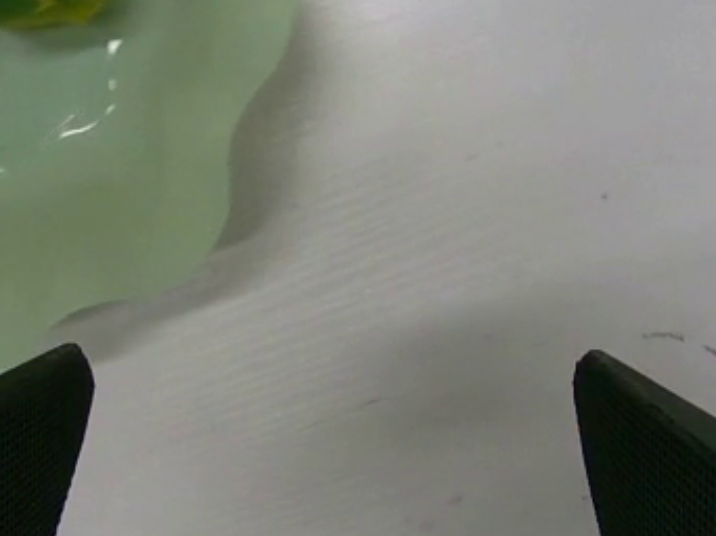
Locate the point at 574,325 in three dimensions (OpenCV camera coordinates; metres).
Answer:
(0.081, 0.022, 0.306)

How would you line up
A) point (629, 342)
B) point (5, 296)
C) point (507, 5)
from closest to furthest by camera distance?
point (5, 296), point (507, 5), point (629, 342)

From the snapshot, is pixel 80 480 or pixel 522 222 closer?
pixel 522 222

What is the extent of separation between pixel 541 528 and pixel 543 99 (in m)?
0.166

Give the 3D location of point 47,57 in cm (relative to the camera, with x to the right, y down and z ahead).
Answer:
(-10.8, -7.3, 28.5)

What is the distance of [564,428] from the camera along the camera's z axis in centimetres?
31.3

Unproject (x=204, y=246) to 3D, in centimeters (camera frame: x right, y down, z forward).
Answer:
(-4.6, -0.7, 24.5)

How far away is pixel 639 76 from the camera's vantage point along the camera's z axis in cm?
28.9

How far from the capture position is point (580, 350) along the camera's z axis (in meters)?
0.308

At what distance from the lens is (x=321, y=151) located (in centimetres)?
29.5

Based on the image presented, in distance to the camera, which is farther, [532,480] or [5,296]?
[532,480]

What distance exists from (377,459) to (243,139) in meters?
0.131

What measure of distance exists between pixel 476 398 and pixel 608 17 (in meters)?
0.146

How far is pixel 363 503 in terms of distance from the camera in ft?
1.050

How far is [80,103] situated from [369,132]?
0.334ft

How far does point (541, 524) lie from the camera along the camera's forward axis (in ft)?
1.052

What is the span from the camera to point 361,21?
287 mm

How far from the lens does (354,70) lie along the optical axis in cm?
29.0

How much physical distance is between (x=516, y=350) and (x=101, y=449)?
16.4 cm

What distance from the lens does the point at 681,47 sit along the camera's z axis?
287 millimetres

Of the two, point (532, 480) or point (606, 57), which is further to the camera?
point (532, 480)

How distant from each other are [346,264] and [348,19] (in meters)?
0.087

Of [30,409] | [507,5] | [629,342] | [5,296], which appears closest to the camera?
[30,409]
